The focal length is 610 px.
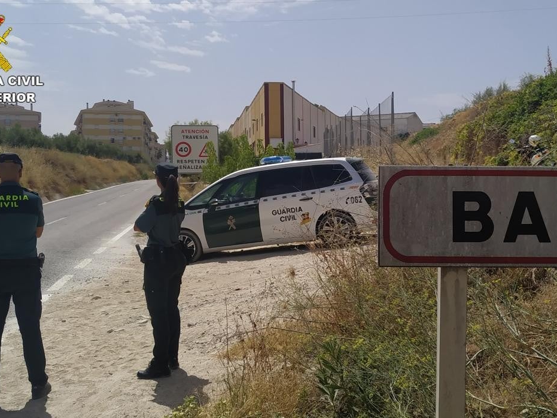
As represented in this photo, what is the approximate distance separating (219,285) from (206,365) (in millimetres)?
3616

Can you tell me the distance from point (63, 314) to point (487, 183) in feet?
22.0

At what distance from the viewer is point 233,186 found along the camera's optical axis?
1179 centimetres

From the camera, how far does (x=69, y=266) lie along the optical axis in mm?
11645

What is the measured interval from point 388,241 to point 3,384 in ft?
13.9

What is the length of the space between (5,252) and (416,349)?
3.19 meters

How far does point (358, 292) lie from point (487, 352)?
1.10m

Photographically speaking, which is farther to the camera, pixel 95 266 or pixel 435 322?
pixel 95 266

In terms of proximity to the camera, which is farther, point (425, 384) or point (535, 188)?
point (425, 384)

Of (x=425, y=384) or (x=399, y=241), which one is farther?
(x=425, y=384)

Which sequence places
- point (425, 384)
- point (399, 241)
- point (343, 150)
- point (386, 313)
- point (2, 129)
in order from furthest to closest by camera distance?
point (2, 129) > point (343, 150) > point (386, 313) > point (425, 384) > point (399, 241)

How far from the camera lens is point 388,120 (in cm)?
1152

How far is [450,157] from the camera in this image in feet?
45.9

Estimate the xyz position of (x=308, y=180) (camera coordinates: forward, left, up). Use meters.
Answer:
(11.44, -0.56, 0.53)

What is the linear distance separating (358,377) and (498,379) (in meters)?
0.78

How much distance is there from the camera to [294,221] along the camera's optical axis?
1130cm

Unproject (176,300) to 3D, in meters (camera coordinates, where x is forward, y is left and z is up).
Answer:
(5.43, 0.90, -0.80)

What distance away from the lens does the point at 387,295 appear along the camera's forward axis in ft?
14.7

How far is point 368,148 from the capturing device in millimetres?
7219

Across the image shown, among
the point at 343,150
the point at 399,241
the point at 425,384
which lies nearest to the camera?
the point at 399,241

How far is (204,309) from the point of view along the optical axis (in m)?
7.56

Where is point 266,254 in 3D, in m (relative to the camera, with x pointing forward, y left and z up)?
(11.46, 0.22, -0.86)

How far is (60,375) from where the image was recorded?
5383mm
